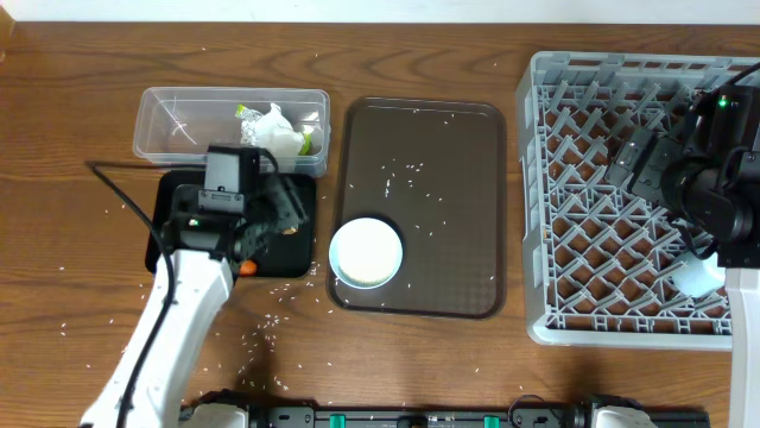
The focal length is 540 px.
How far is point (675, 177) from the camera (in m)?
0.529
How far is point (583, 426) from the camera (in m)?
0.700
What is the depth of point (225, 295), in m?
0.546
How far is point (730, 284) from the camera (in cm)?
41.9
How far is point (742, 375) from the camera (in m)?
0.407
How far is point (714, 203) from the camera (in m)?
0.420
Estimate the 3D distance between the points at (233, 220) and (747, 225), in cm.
45.2
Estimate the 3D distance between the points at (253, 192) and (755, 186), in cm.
48.3
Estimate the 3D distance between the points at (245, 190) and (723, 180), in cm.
47.2
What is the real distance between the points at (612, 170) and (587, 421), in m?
0.330
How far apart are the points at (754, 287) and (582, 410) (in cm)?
37.7
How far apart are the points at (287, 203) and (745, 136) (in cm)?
50.3
